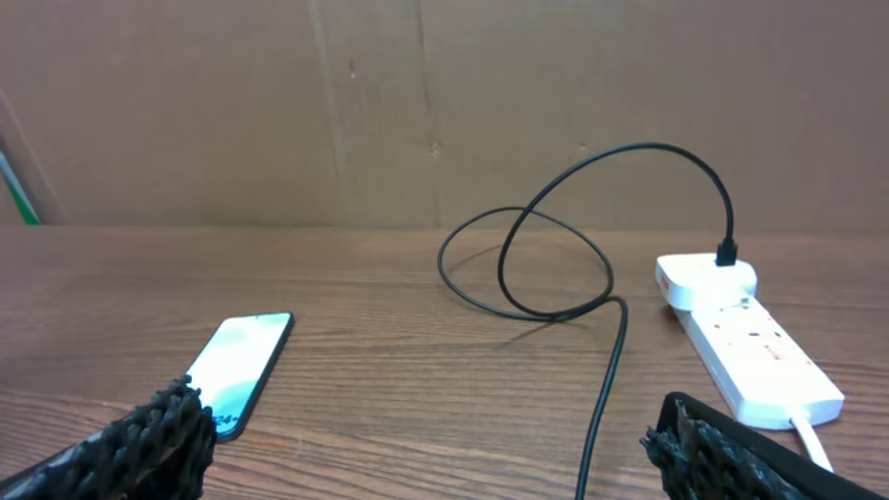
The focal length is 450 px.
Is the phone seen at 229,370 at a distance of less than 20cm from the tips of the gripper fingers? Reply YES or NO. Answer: NO
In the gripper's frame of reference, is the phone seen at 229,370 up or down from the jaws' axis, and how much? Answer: 18.8cm down
